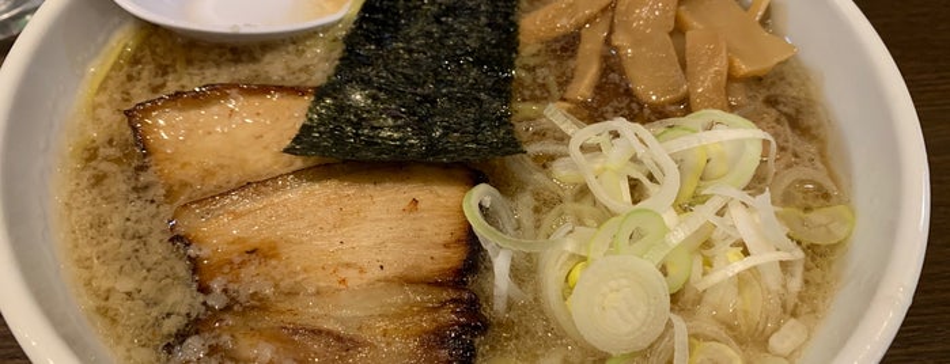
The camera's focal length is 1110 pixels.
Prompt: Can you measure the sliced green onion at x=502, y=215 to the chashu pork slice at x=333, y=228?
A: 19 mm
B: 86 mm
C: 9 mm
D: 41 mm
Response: D

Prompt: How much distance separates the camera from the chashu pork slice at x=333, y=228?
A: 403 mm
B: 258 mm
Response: B

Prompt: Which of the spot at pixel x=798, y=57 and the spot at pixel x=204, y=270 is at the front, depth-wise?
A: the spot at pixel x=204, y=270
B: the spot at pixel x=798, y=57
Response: A

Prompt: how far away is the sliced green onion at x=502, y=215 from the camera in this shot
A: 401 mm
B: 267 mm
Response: B

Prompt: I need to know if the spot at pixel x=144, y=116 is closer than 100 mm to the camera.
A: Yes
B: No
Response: B

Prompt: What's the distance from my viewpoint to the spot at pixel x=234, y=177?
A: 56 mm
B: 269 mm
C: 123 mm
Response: B

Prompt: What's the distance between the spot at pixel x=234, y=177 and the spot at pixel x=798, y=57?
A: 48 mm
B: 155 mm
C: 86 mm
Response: B

